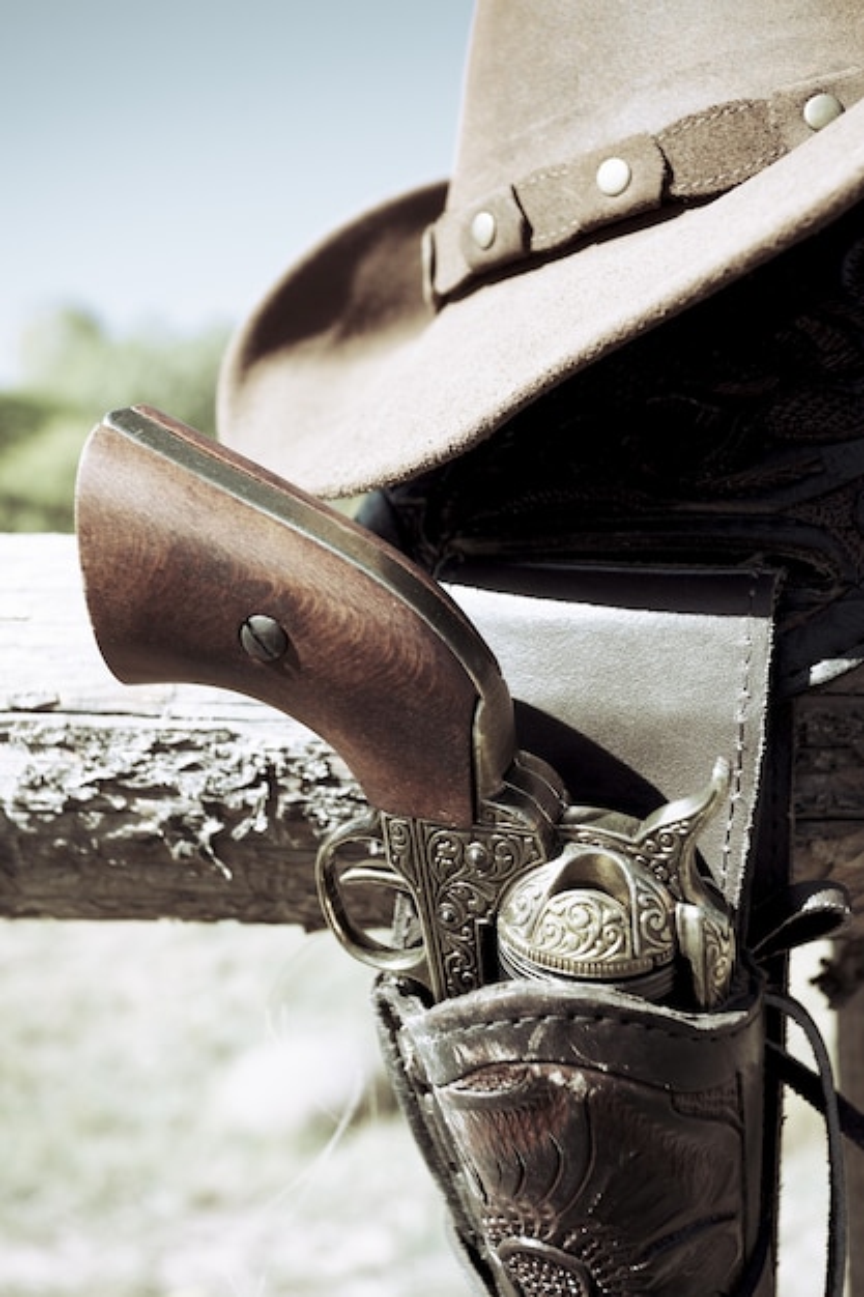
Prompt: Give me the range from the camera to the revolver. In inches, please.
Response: 15.5 inches

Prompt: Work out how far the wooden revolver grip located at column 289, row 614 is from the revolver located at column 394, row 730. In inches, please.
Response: 1.2 inches

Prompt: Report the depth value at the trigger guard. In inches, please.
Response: 16.3 inches

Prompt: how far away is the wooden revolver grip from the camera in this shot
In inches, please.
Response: 15.2 inches

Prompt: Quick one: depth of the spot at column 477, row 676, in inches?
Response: 15.2 inches

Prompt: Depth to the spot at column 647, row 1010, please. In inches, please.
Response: 14.8 inches

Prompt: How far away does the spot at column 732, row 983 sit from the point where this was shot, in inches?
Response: 15.4 inches

